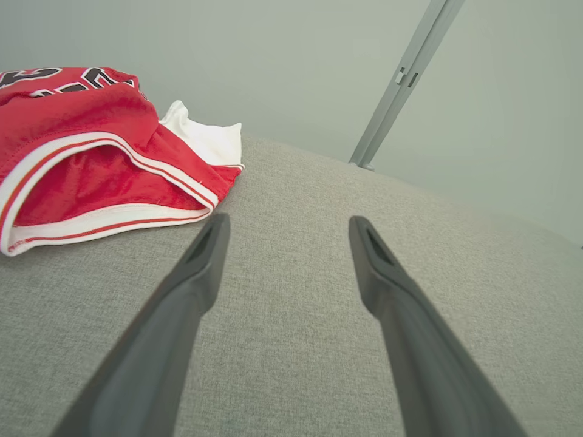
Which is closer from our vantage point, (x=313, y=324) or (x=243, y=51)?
(x=313, y=324)

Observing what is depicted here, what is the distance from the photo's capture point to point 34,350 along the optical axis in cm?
15.3

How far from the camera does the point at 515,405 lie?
23.6 cm

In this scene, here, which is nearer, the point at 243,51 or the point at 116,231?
the point at 116,231

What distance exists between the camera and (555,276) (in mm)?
423

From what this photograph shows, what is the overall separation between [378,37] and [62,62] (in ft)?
2.323

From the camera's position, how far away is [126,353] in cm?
6.0

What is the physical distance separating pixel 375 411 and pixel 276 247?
0.457 ft

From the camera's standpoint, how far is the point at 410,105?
2.404 ft

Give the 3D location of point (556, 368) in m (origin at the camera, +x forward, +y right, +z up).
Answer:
(0.281, 0.250, -0.141)

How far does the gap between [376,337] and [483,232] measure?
1.012 ft

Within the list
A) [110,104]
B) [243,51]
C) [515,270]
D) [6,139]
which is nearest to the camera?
[6,139]

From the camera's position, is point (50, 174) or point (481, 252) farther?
point (481, 252)

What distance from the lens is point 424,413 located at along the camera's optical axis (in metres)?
0.056

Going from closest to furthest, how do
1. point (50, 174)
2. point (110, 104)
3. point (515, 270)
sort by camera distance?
point (50, 174), point (110, 104), point (515, 270)

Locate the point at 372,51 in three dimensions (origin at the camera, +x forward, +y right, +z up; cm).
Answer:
(64.5, 17.9, 36.8)

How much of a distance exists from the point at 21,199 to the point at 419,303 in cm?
22.2

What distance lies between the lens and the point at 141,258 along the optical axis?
0.698 feet

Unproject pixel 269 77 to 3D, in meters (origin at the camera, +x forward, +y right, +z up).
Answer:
(0.670, -0.049, 0.325)

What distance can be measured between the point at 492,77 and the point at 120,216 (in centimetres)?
83.6

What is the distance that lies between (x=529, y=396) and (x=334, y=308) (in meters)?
0.179

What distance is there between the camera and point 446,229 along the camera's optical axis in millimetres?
404

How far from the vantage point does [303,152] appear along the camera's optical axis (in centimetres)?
46.4
